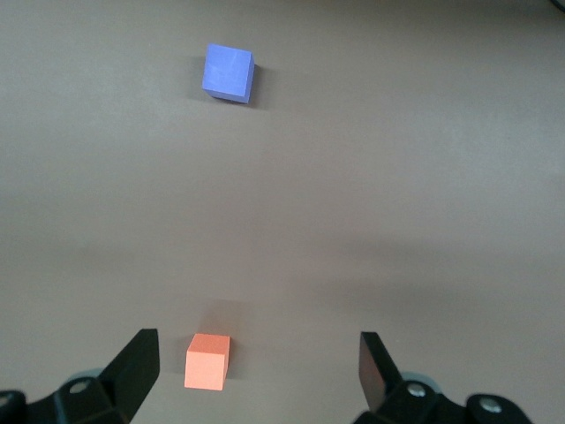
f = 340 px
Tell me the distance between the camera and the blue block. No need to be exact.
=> 18 inches
